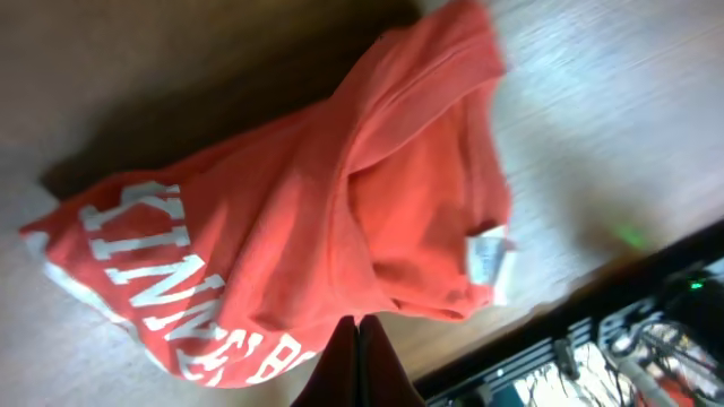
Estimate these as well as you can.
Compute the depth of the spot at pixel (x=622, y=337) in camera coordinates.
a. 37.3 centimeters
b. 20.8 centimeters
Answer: a. 37.3 centimeters
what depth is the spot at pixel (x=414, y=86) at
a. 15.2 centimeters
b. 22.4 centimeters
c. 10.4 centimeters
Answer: a. 15.2 centimeters
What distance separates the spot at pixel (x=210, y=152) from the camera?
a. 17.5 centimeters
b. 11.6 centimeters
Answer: a. 17.5 centimeters
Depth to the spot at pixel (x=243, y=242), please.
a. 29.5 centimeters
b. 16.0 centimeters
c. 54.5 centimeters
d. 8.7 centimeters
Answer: b. 16.0 centimeters
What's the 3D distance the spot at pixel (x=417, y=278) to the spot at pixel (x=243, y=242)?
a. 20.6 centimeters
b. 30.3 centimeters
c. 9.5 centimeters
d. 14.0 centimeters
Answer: c. 9.5 centimeters
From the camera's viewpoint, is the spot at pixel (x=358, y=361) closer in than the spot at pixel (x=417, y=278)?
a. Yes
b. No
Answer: a. Yes
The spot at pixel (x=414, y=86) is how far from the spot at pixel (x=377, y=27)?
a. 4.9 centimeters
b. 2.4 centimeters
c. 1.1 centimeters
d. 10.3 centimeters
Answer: a. 4.9 centimeters
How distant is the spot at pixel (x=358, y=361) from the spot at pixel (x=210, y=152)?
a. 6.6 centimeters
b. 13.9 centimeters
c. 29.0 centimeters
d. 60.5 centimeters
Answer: b. 13.9 centimeters
